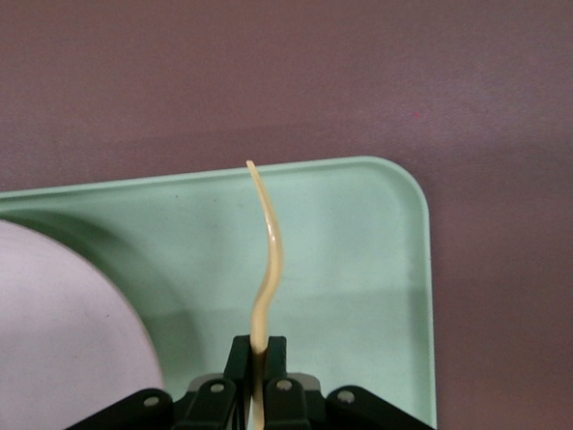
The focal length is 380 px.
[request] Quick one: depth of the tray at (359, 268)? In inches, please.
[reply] Roughly 8.1 inches.
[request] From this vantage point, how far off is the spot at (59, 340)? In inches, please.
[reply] Roughly 8.2 inches.
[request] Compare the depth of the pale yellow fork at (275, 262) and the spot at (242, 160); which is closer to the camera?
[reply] The pale yellow fork at (275, 262).
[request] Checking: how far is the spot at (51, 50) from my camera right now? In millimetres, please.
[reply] Roughly 192 millimetres.
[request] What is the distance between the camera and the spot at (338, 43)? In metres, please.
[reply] Roughly 0.192 metres.
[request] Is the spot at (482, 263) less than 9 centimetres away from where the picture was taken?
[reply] No.
